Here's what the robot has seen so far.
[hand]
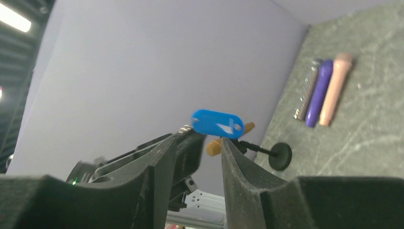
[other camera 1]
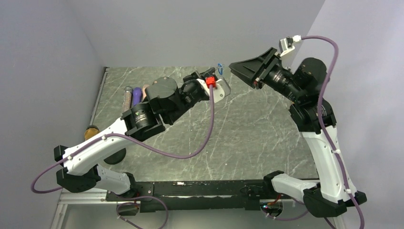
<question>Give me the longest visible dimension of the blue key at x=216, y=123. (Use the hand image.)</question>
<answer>4.7 centimetres</answer>
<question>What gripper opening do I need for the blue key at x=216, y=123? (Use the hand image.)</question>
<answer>2.0 centimetres</answer>
